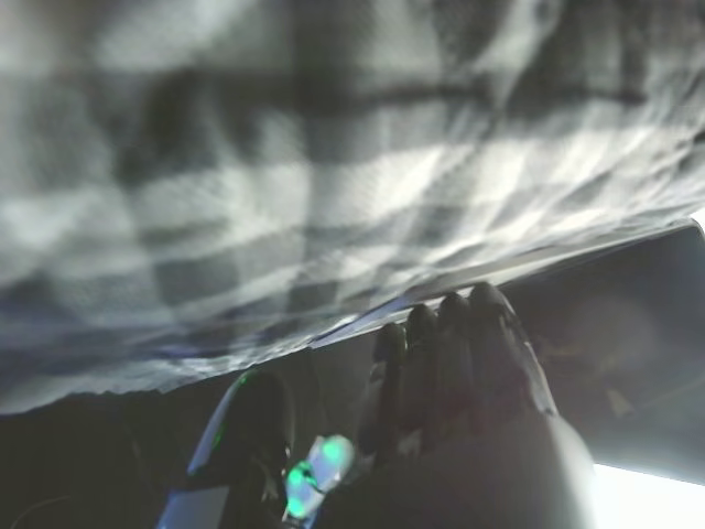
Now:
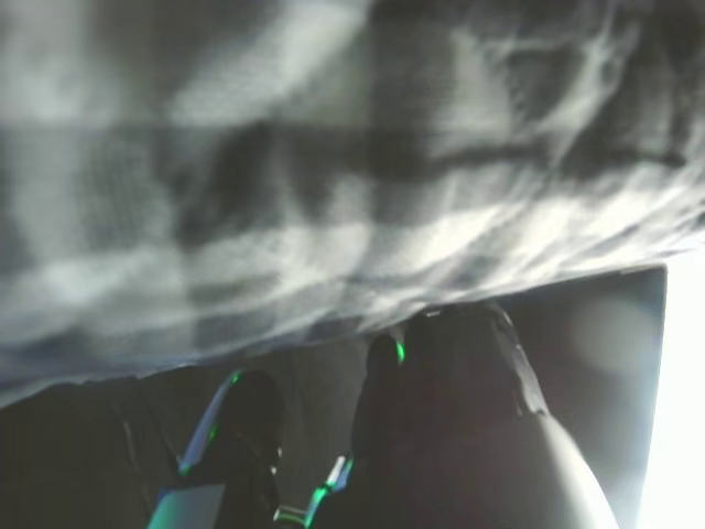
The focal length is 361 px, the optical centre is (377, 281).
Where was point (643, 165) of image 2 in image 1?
[596, 103]
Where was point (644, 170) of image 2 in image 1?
[598, 107]
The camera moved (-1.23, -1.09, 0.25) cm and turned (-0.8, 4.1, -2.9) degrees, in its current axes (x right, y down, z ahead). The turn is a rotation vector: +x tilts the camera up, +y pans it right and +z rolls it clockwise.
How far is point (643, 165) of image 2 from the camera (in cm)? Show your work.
Match in image 1: (596, 103)
Lens distortion: small
With the camera's turn undone = (596, 103) rotated by (0.8, -4.1, 2.9) degrees = (572, 114)
Parallax in x = 572 − 643 = -71 px
Pixels from centre = 572 − 377 = 195 px
Depth = (focal length × move right − pixels from centre × move ahead) ÷ parallax = (361 × (-1.23) − 195 × 0.25) ÷ (-71) = (-444.03 − 48.75) ÷ (-71) = -492.78 ÷ (-71) = 6.9 cm
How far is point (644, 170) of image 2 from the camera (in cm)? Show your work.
Match in image 1: (598, 107)
Lens distortion: small
With the camera's turn undone = (598, 107) rotated by (0.8, -4.1, 2.9) degrees = (573, 118)
Parallax in x = 573 − 644 = -71 px
Pixels from centre = 573 − 377 = 196 px
Depth = (focal length × move right − pixels from centre × move ahead) ÷ parallax = (361 × (-1.23) − 196 × 0.25) ÷ (-71) = (-444.03 − 49) ÷ (-71) = -493.03 ÷ (-71) = 6.9 cm
